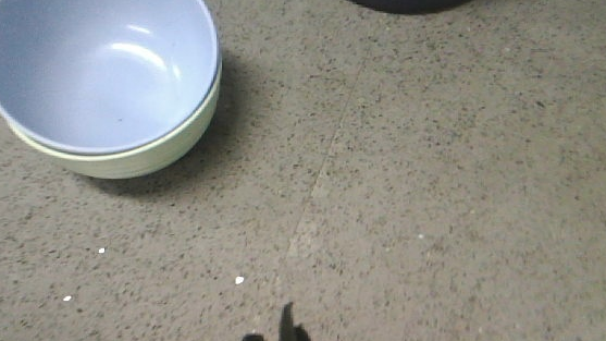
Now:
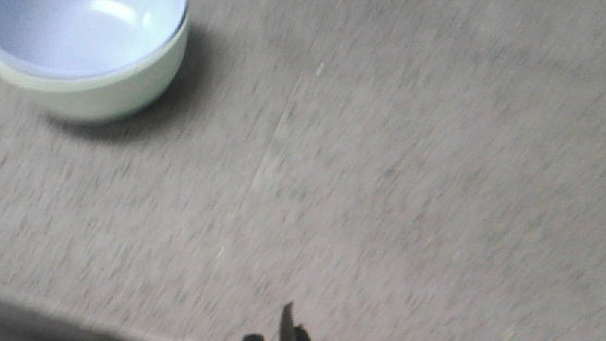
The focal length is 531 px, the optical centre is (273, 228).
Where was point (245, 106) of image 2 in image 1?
[281, 156]
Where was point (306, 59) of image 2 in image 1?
[348, 100]
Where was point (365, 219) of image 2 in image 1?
[407, 301]
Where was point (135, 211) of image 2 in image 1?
[165, 280]
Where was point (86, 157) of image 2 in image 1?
[115, 213]
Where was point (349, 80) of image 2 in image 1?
[395, 127]
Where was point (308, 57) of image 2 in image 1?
[351, 97]
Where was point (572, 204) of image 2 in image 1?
out of view
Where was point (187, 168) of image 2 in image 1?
[219, 230]
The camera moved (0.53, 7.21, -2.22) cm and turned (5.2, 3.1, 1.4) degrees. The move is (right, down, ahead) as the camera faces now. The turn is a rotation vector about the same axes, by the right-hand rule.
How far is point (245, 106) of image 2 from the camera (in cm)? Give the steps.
In image 1: (281, 156)
Lens distortion: small
Without the rotation = (281, 156) rotated by (-5.2, -3.1, -1.4) degrees = (251, 205)
Parallax in y = 205 - 106 = 99 px
Pixels from centre = 205 - 228 = -23 px
Depth = (focal length * move down - pixels from centre * move ahead) / parallax = (531 * 7.21 - (-23) * (-2.22)) / 99 = (3828.51 - 51.06) / 99 = 3777.45 / 99 = 38.2 cm
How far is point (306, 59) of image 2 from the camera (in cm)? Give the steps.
In image 1: (348, 100)
Lens distortion: small
Without the rotation = (348, 100) rotated by (-5.2, -3.1, -1.4) degrees = (315, 149)
Parallax in y = 149 - 59 = 90 px
Pixels from centre = 149 - 228 = -79 px
Depth = (focal length * move down - pixels from centre * move ahead) / parallax = (531 * 7.21 - (-79) * (-2.22)) / 90 = (3828.51 - 175.38) / 90 = 3653.13 / 90 = 40.6 cm
